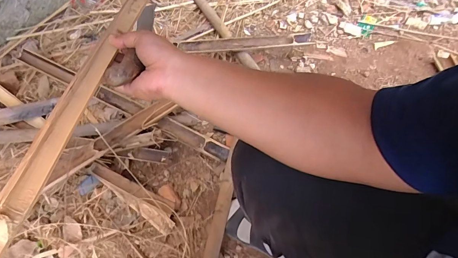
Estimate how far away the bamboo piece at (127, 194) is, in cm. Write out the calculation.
Endpoints: (95, 162), (173, 227)
Actual span ≈ 26.9 cm
Span in the image = √((173 − 95)² + (227 − 162)²) = 102 px
Focal length ≈ 300 px
Distance from the camera = focal length × actual span / span in the image = 300 × 26.9 / 102 = 79.1 cm
